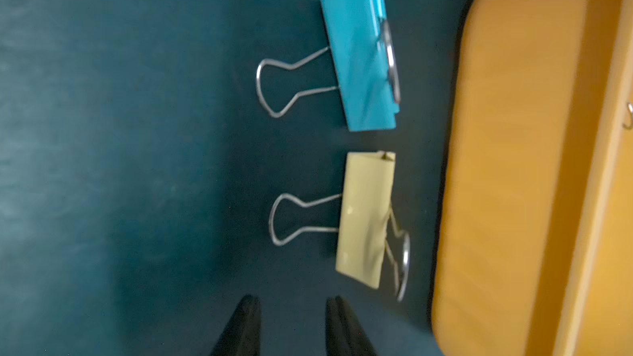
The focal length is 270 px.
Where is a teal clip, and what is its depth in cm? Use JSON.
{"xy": [353, 3], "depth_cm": 9.7}
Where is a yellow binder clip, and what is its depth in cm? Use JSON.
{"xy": [366, 207], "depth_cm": 11.4}
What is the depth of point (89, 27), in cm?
7.6
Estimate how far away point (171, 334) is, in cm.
10.0
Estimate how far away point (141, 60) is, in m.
0.083
